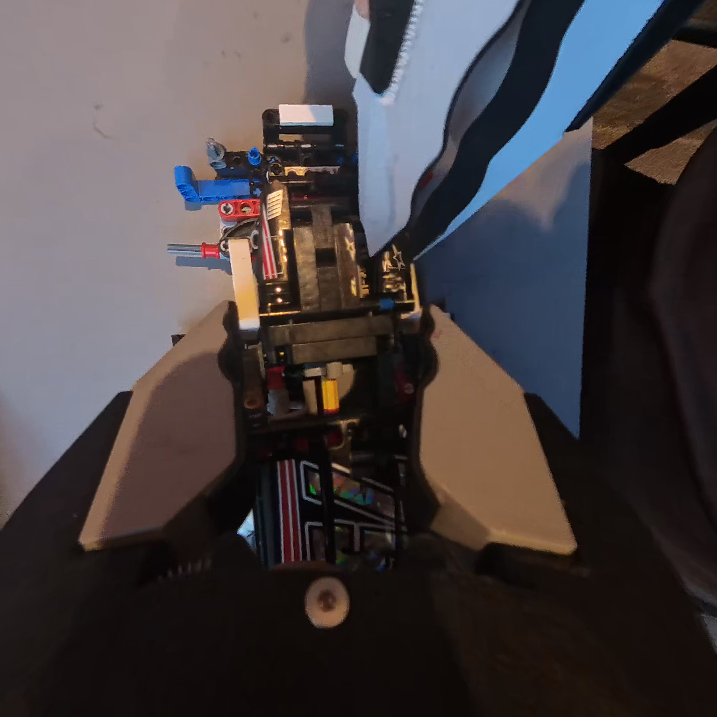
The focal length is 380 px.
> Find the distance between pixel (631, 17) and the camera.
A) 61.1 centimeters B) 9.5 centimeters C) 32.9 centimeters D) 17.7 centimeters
B) 9.5 centimeters
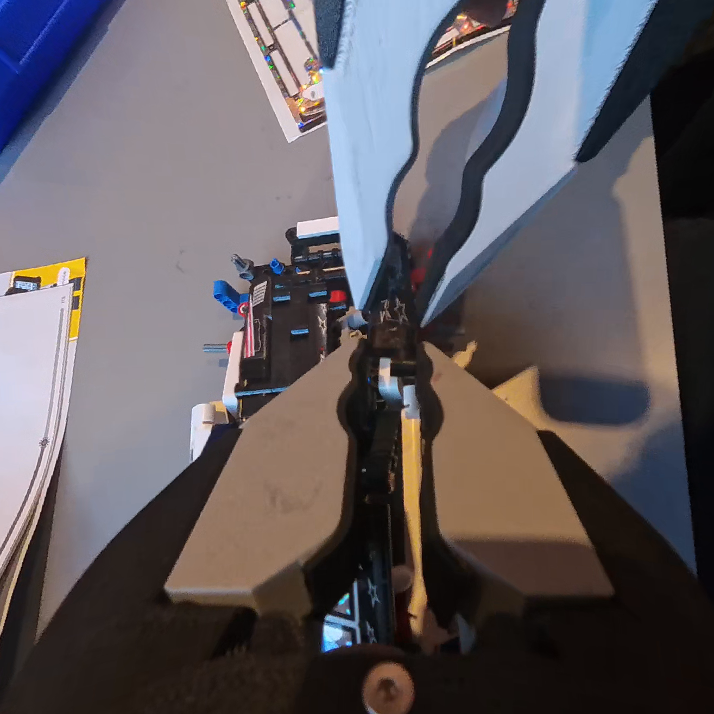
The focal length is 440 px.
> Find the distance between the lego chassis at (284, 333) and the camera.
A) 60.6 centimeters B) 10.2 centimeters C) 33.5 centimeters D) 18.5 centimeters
D) 18.5 centimeters
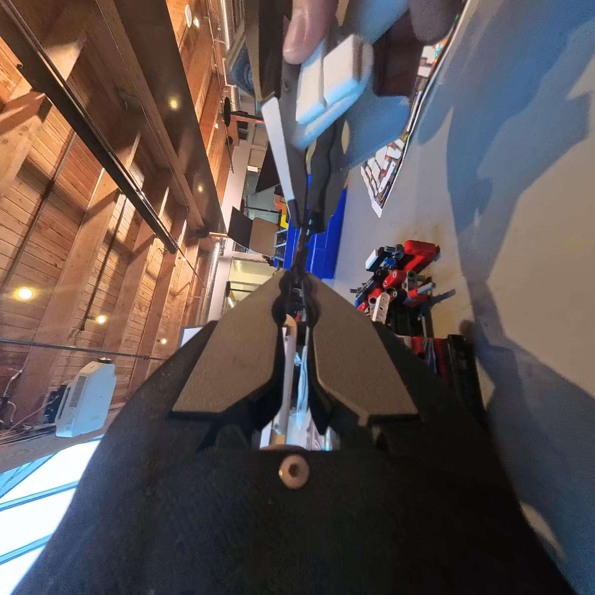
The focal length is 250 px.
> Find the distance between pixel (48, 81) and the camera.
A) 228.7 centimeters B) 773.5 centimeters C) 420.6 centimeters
A) 228.7 centimeters
